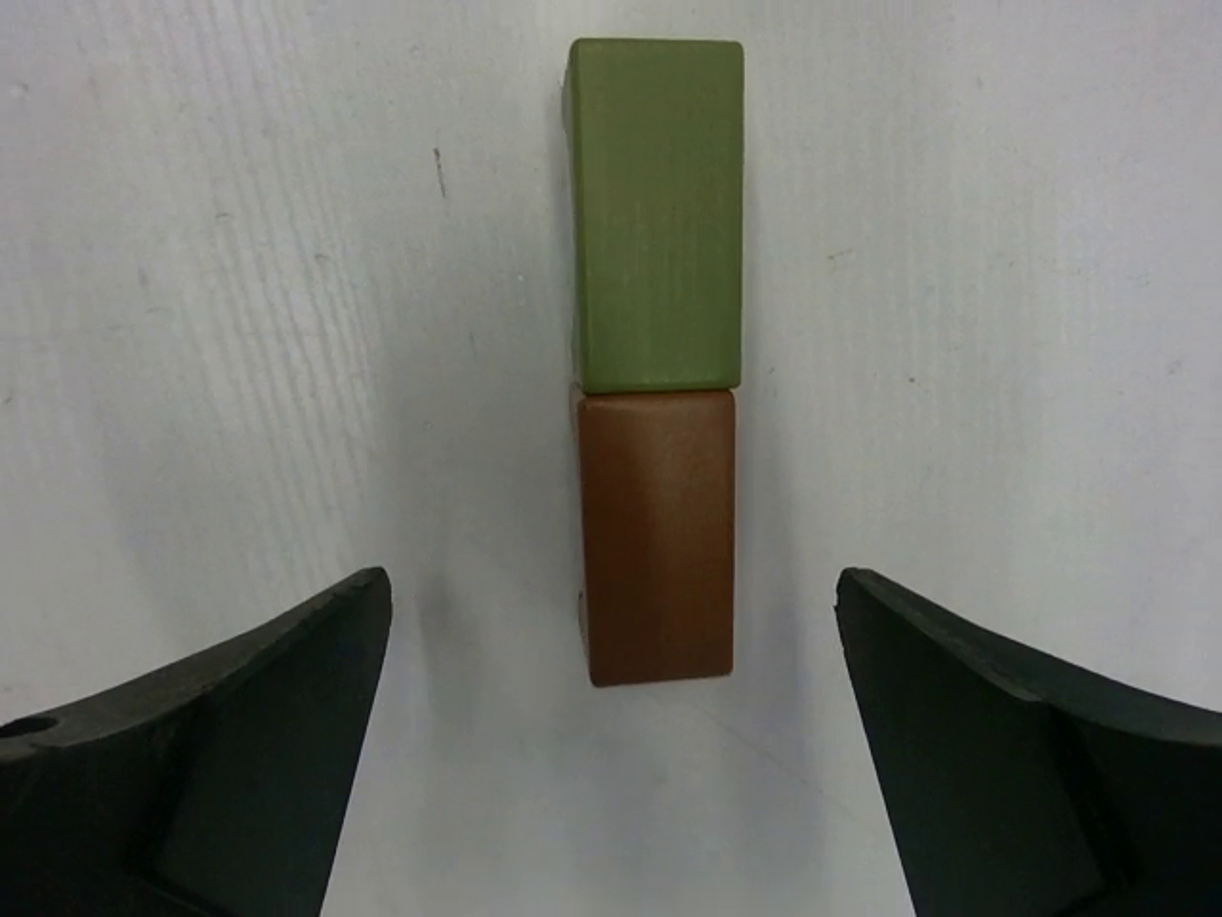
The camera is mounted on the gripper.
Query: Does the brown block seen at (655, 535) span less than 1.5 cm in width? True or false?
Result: False.
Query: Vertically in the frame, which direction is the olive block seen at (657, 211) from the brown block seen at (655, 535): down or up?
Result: Up.
